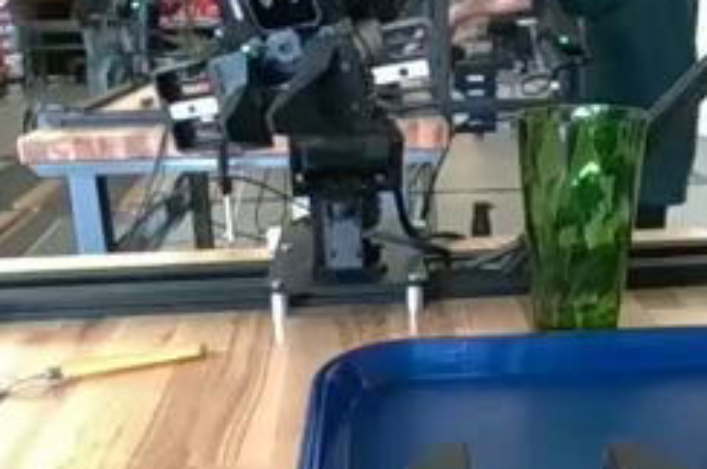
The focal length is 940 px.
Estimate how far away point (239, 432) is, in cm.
55.4
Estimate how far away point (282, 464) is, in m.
0.518
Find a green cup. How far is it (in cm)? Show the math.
Location: (580, 140)
Opposite edges: (525, 217), (633, 217)
Apparent size = 633 - 525 = 108 px
Physical size ≈ 7.7 cm
Distance = focal length × physical size / apparent size = 940 × 7.7 / 108 = 67.0 cm
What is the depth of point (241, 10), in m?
0.586
